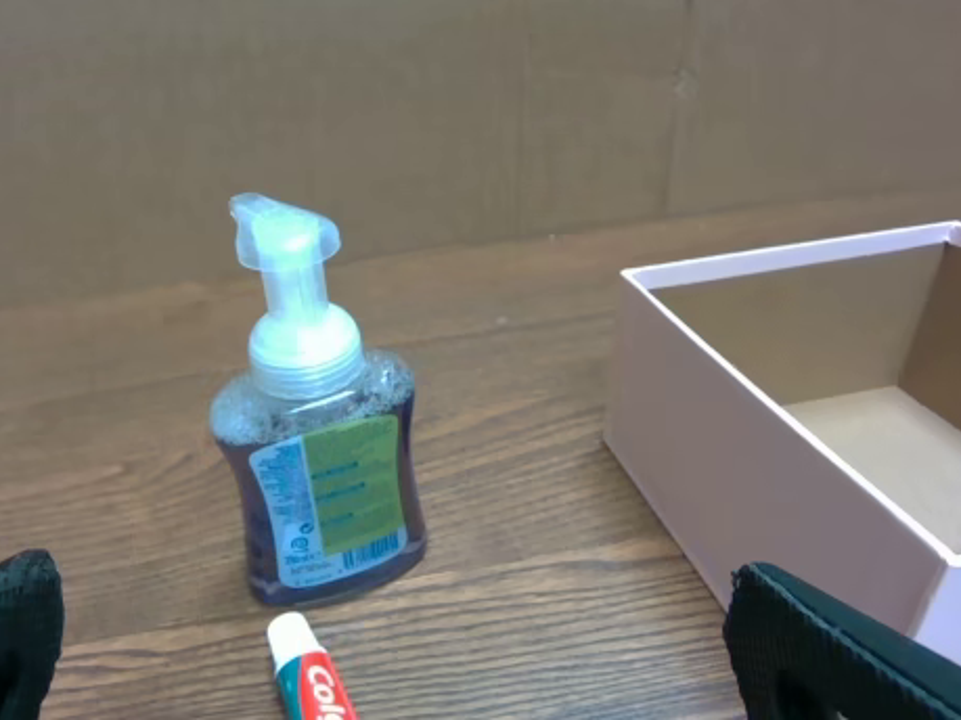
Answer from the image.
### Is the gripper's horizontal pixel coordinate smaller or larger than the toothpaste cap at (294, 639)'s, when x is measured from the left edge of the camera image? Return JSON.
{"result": "larger"}

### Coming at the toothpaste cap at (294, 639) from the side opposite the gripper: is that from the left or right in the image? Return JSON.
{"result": "left"}

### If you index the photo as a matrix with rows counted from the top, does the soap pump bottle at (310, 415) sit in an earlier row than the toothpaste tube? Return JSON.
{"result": "yes"}

